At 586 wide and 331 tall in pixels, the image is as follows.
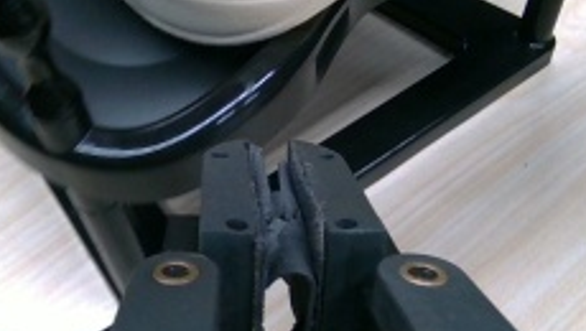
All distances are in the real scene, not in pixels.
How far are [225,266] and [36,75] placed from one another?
0.292 ft

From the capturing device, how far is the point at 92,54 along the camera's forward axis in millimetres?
170

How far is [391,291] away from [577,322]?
0.627 ft

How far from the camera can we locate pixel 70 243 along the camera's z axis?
25.6 centimetres

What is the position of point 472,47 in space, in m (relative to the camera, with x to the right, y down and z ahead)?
(0.098, -0.066, 0.319)

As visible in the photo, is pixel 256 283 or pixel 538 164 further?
pixel 538 164

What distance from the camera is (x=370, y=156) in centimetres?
27.1

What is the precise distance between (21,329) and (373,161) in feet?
0.579

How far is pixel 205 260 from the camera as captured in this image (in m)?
0.074

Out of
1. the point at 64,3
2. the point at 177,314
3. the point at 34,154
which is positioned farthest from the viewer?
the point at 64,3

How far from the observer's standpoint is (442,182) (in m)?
0.275

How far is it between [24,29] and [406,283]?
105 mm

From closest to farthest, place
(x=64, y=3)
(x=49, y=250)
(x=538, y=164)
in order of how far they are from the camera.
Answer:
(x=64, y=3) < (x=49, y=250) < (x=538, y=164)

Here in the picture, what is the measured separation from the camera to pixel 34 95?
140 millimetres

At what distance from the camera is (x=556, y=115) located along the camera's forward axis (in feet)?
0.988

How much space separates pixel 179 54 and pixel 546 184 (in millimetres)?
188

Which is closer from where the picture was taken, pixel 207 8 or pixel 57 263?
pixel 207 8

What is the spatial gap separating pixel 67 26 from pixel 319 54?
83mm

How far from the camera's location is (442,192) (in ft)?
0.889

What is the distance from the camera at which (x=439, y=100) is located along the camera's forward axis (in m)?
0.294

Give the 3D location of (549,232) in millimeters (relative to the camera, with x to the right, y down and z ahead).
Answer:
(110, 29, 255)

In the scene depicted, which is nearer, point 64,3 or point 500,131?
point 64,3

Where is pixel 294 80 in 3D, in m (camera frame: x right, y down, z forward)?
(0.000, -0.026, 0.172)
